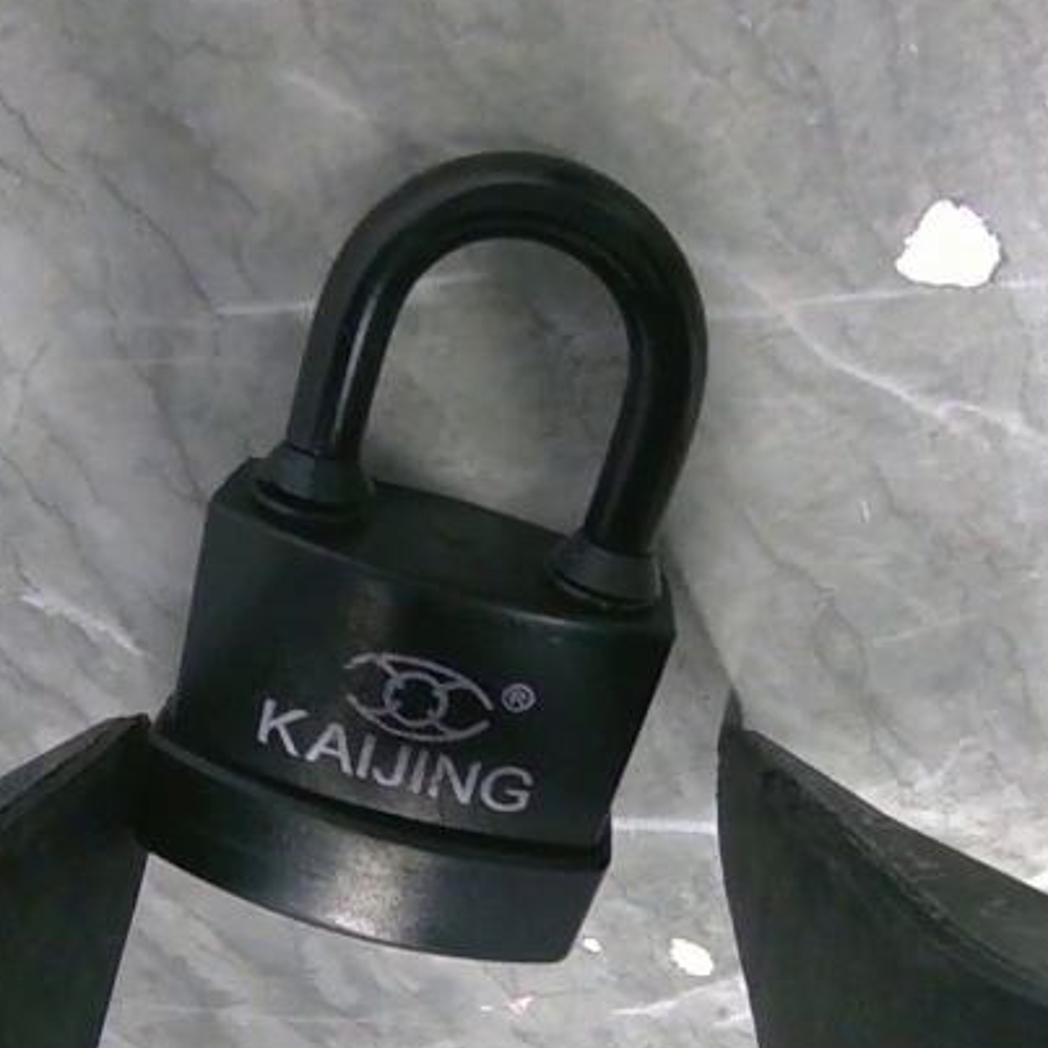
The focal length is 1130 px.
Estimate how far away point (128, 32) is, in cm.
11.6
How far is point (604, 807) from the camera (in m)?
0.130
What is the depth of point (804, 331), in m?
0.124
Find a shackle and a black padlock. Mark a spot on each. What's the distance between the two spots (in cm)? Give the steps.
Shackle: pixel (524, 196), depth ≈ 11.1 cm
Black padlock: pixel (422, 646), depth ≈ 11.7 cm
Gap in the image plane ≈ 4.6 cm
Depth gap = 11.7 - 11.1 = 0.6 cm
Straight-line distance = sqrt(gap in the image plane^2 + depth gap^2) = sqrt(4.6^2 + 0.6^2) = 4.6 cm
